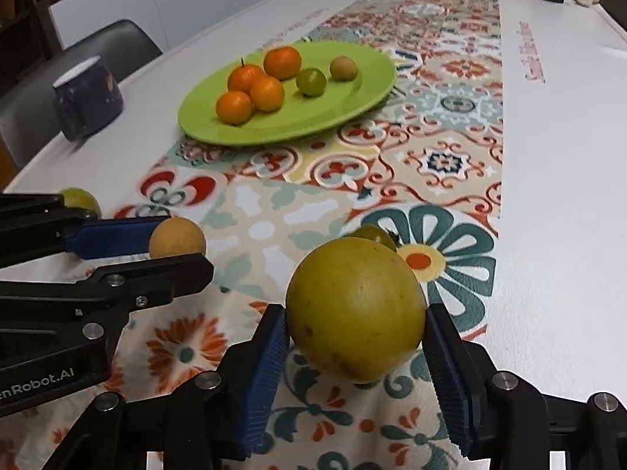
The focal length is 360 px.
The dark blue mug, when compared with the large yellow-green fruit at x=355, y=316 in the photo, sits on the left.
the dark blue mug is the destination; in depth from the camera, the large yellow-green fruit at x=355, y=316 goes farther
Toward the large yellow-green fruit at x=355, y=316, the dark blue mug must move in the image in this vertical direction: down.
